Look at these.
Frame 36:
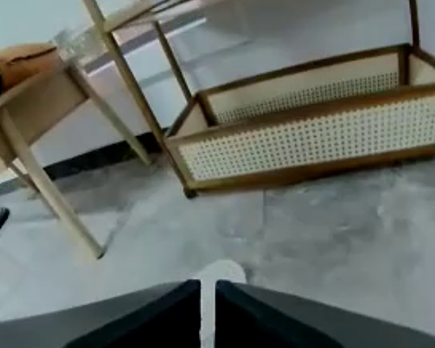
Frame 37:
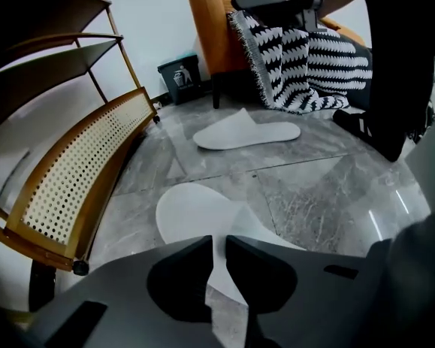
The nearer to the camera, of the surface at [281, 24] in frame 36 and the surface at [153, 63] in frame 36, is the surface at [281, 24] in frame 36.
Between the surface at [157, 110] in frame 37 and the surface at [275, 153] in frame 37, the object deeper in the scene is the surface at [157, 110] in frame 37.
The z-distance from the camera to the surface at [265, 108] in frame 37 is 39.5 cm.
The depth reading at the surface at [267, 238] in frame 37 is 13.1 cm.
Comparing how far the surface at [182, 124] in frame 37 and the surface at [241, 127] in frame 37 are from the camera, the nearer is the surface at [241, 127] in frame 37.
